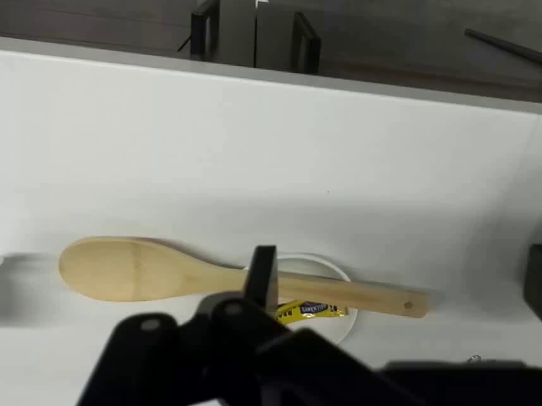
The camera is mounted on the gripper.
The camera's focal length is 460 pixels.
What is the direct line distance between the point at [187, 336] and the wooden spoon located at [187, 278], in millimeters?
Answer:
approximately 265 millimeters
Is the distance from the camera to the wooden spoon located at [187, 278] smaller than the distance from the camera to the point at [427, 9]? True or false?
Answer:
true
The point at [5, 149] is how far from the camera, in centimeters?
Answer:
approximately 35.2 centimeters
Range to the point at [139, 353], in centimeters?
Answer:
approximately 10.1 centimeters
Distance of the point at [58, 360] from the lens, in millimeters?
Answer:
approximately 450 millimeters
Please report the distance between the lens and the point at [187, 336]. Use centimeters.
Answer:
approximately 11.5 centimeters
